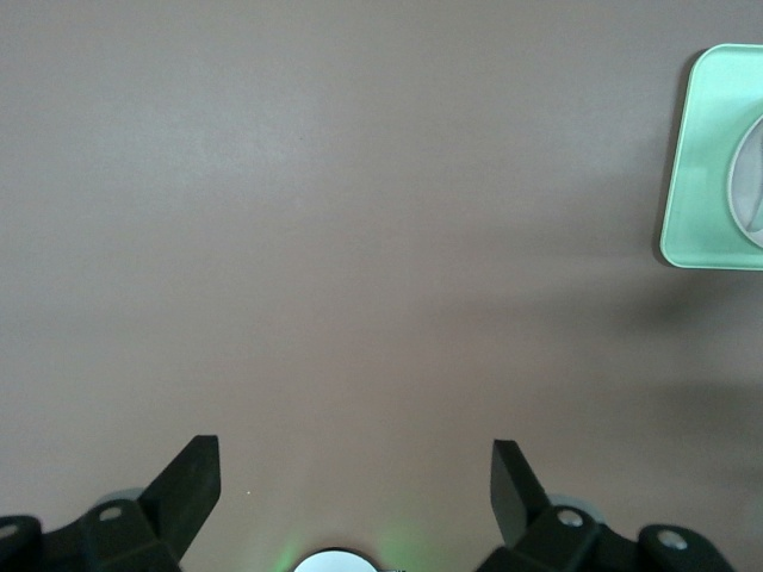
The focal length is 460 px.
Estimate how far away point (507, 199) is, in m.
0.585
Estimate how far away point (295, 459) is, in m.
0.668
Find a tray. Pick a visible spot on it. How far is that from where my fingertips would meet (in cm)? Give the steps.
Where the fingertips would meet: at (356, 465), depth ≈ 16.4 cm
Tray: at (703, 237), depth ≈ 59.1 cm
Forward = object depth - fingertip depth = 59.1 - 16.4 = 42.7 cm
Right of the fingertips ≈ 42.1 cm
Down from the fingertips ≈ -13.1 cm
Straight-line distance = √(forward² + right² + down²) = √(42.7² + 42.1² + (-13.1)²) = 61.4 cm
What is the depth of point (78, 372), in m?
0.639
